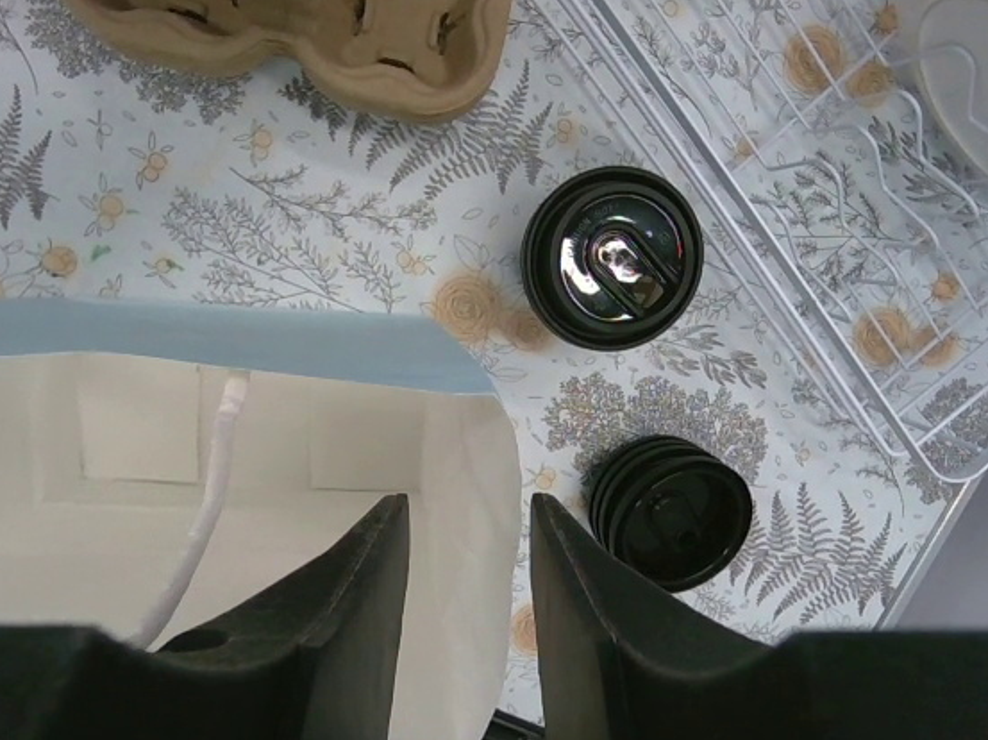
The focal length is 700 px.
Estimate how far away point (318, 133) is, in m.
0.407
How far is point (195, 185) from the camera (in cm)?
40.4
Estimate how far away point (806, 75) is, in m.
0.432
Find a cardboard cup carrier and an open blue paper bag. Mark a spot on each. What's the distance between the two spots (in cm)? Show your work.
Cardboard cup carrier: at (313, 38), depth ≈ 34.5 cm
Open blue paper bag: at (259, 431), depth ≈ 42.8 cm
Gap across the image ≈ 20.3 cm
Depth gap = 42.8 − 34.5 = 8.3 cm
Distance = √(gap across the image² + depth gap²) = √(20.3² + 8.3²) = 21.9 cm
